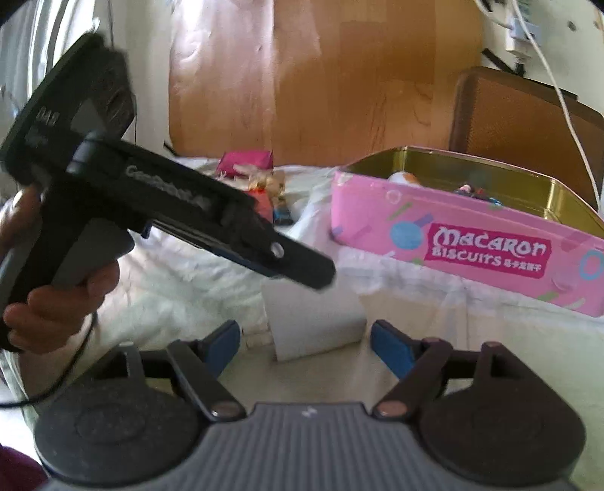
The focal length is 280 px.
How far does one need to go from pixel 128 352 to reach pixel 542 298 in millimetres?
274

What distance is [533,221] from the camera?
0.157 meters

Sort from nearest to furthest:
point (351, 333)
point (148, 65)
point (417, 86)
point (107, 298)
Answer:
point (351, 333) < point (107, 298) < point (417, 86) < point (148, 65)

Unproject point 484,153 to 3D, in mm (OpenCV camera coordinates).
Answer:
(318, -192, 406)

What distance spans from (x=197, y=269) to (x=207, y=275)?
1.5 cm

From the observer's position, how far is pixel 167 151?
0.690 meters

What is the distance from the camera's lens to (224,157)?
49.6 centimetres

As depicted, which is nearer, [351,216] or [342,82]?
[351,216]

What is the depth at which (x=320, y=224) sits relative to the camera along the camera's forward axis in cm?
27.8

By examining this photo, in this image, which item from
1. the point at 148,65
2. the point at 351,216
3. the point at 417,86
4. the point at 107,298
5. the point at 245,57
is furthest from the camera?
the point at 148,65

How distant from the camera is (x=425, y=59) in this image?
37.0cm

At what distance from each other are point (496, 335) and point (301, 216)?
0.231m

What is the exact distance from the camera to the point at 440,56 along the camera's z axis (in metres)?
0.355

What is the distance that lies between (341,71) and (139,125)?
24.78 inches

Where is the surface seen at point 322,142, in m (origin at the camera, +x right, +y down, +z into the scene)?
(0.028, -0.238, 0.534)

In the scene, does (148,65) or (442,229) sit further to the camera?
(148,65)

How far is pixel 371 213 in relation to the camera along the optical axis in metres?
0.232

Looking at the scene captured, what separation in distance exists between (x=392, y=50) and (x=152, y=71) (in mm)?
652

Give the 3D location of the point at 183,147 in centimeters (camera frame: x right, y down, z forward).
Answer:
(-34.0, -30.3, 66.3)

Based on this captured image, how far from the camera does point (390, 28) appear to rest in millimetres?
357

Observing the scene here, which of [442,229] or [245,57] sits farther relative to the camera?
[245,57]

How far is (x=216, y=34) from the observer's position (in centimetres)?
46.6

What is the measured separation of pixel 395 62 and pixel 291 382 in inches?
20.49
